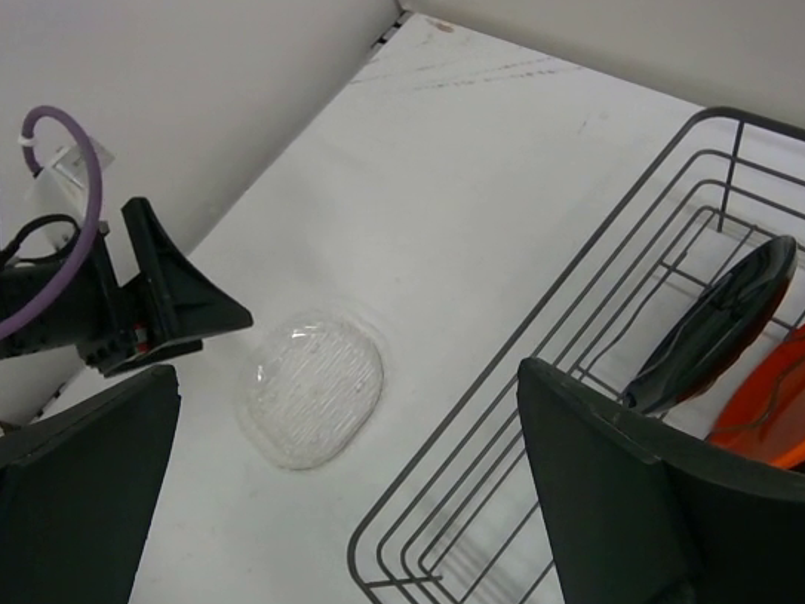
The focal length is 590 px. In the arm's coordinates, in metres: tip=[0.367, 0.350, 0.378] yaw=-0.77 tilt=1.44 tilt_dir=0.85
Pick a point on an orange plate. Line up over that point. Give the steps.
Orange plate: pixel (787, 391)
Going straight down, the gripper lands at: (525, 556)
Gap right in the image ≈ 0.187 m
Gap up in the image ≈ 0.082 m
Image right, in the arm's axes = (cos(yaw), sin(yaw)) = (cos(-0.77), sin(-0.77)) = (0.718, -0.696)
Image up, in the arm's axes = (-sin(yaw), cos(yaw)) = (0.696, 0.718)
Move = gap right × image right + gap up × image up = 0.187 × (0.718, -0.696) + 0.082 × (0.696, 0.718) = (0.191, -0.071) m
New position = tip + move = (0.367, 0.350) + (0.191, -0.071) = (0.558, 0.279) m
Length of the move = √(0.191² + (-0.071)²) = 0.204 m
Already lined up (within 0.02 m)? 0.204 ≥ 0.02, so no
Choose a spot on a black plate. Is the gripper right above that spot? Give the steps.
Black plate: pixel (713, 324)
Going straight down, the gripper lands at: (525, 556)
Gap right in the image ≈ 0.138 m
Gap up in the image ≈ 0.099 m
Image right, in the arm's axes = (cos(yaw), sin(yaw)) = (cos(-0.77), sin(-0.77)) = (0.718, -0.696)
Image up, in the arm's axes = (-sin(yaw), cos(yaw)) = (0.696, 0.718)
Move = gap right × image right + gap up × image up = 0.138 × (0.718, -0.696) + 0.099 × (0.696, 0.718) = (0.168, -0.025) m
New position = tip + move = (0.367, 0.350) + (0.168, -0.025) = (0.535, 0.325) m
Length of the move = √(0.168² + (-0.025)²) = 0.170 m
Lined up (within 0.02 m)? 0.170 ≥ 0.02, so no
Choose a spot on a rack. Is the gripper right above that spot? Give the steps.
Rack: pixel (454, 416)
Going straight down, the gripper lands at: (525, 556)
Gap right in the image ≈ -0.041 m
Gap up in the image ≈ 0.112 m
Image right, in the arm's axes = (cos(yaw), sin(yaw)) = (cos(-0.77), sin(-0.77)) = (0.718, -0.696)
Image up, in the arm's axes = (-sin(yaw), cos(yaw)) = (0.696, 0.718)
Move = gap right × image right + gap up × image up = -0.041 × (0.718, -0.696) + 0.112 × (0.696, 0.718) = (0.049, 0.109) m
New position = tip + move = (0.367, 0.350) + (0.049, 0.109) = (0.416, 0.459) m
Length of the move = √(0.049² + 0.109²) = 0.120 m
Lined up (within 0.02 m)? 0.120 ≥ 0.02, so no
